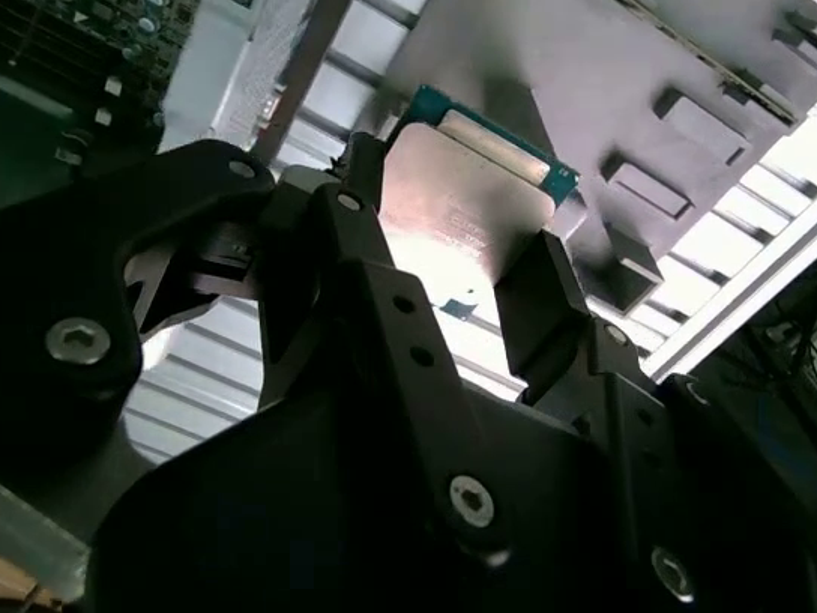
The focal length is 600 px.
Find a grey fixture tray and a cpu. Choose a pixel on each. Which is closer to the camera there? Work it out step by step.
Grey fixture tray: pixel (605, 27), depth ≈ 32.2 cm
Cpu: pixel (470, 193), depth ≈ 14.8 cm
Depths: 14.8 < 32.2
Closer to the camera: cpu
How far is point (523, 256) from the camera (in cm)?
15.5
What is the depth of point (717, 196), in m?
0.372
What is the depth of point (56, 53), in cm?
32.7
